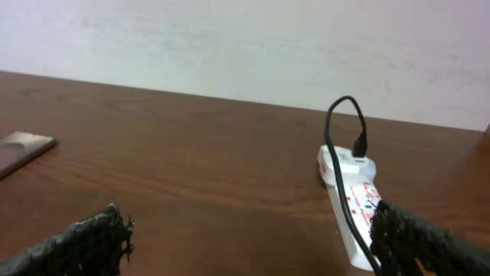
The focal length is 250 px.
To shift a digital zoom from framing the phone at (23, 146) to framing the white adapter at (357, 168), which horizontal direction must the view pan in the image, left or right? right
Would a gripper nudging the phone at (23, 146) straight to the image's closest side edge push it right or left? left
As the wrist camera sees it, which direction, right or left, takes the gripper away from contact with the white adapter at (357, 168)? left
